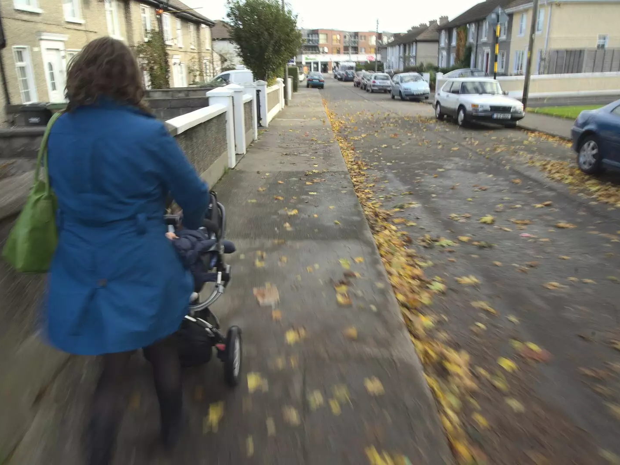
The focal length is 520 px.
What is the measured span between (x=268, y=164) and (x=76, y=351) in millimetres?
8903

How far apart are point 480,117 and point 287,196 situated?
1091cm

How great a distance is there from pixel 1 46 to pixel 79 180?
50.7 feet

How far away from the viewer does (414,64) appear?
6619 cm

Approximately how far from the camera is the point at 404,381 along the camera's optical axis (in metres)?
3.31

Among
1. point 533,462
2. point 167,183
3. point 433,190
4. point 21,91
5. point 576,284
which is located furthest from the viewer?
point 21,91

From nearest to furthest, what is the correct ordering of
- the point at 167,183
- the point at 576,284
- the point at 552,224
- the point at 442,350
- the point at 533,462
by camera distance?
the point at 167,183 < the point at 533,462 < the point at 442,350 < the point at 576,284 < the point at 552,224

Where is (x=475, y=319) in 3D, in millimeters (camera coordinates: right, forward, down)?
(1352, 4308, 707)

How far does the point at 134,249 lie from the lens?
2.12 metres

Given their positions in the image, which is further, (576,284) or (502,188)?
(502,188)

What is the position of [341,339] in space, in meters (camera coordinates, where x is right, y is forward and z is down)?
(0.23, 3.82, 0.78)

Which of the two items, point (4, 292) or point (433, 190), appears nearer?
point (4, 292)

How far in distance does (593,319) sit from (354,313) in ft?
6.37

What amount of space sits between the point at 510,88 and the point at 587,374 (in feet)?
79.8

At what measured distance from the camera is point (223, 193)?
8262 millimetres

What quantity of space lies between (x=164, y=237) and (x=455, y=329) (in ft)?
8.75

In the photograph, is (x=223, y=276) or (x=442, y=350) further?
(x=442, y=350)

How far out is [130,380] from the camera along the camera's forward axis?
3.22 metres

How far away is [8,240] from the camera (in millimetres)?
2250

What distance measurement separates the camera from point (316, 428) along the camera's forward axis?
2.85 metres

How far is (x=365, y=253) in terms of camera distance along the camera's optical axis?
5636mm

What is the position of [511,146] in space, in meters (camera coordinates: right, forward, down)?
(5.16, 13.55, -2.21)

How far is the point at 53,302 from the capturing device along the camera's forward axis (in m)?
2.14
